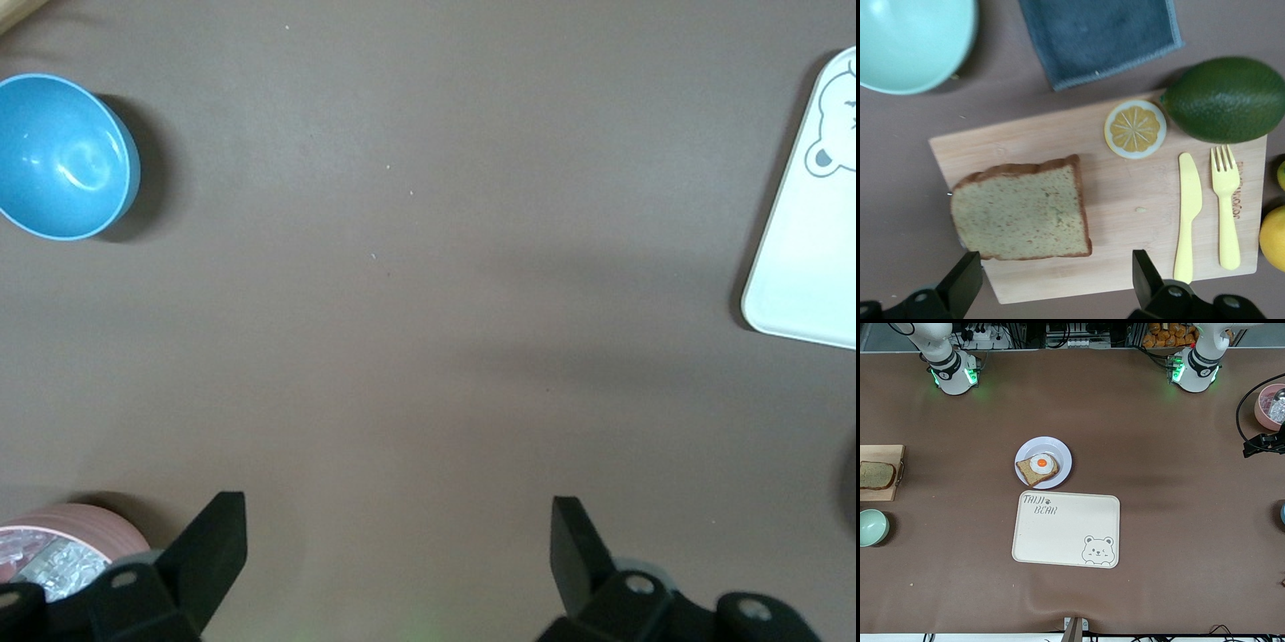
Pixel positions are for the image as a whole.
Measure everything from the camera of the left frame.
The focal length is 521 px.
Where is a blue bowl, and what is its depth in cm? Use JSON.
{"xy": [60, 153], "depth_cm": 47.4}
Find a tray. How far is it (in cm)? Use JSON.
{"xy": [803, 256], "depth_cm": 50.8}
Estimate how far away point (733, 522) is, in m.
0.59
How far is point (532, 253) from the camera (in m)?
0.51
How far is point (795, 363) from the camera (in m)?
0.54
